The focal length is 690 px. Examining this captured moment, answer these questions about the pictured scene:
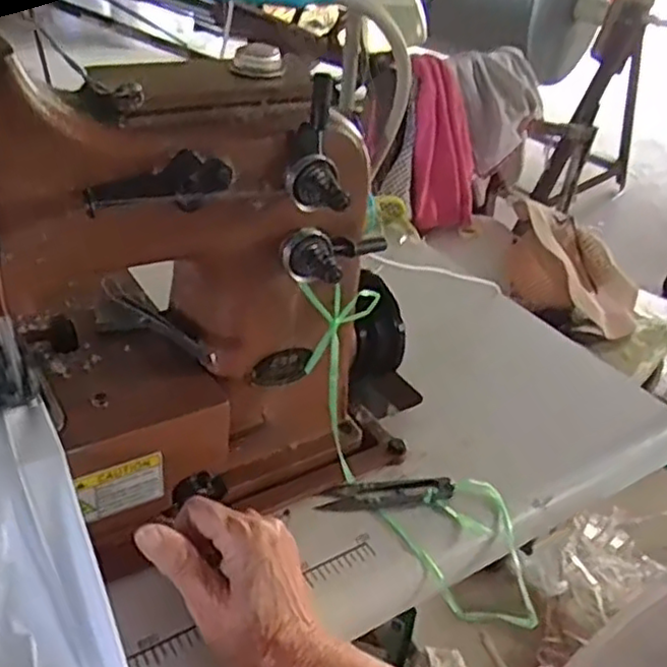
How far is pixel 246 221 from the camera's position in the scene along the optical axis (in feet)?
1.35

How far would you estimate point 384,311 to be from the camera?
0.56 m

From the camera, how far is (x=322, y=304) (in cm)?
46.7

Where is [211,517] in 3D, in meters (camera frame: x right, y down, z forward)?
(-0.068, 0.103, 0.391)

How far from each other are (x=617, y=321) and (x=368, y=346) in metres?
0.86

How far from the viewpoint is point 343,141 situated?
433 millimetres

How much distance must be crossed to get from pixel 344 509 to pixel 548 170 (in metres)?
2.11

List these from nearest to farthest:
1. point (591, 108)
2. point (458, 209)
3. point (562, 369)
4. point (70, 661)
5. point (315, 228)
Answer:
point (70, 661) → point (315, 228) → point (562, 369) → point (458, 209) → point (591, 108)

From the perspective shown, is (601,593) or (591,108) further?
(591,108)

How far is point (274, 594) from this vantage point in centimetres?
37.9

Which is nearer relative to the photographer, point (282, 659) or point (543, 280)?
point (282, 659)

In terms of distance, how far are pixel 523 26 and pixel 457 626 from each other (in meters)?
2.17

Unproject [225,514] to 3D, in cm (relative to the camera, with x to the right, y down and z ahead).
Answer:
(-6.1, 10.2, 39.1)

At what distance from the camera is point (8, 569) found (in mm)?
361

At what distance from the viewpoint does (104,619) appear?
356 mm

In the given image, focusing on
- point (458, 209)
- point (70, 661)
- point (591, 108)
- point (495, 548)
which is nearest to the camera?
point (70, 661)

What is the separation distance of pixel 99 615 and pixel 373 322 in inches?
11.62

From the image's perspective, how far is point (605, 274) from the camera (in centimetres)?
132.0

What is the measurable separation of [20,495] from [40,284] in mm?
114

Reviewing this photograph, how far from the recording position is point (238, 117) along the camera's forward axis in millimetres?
386

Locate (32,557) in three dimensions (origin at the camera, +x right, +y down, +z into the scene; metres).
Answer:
(-0.158, 0.118, 0.367)

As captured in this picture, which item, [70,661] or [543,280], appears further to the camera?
[543,280]

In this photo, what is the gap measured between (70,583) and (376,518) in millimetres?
211
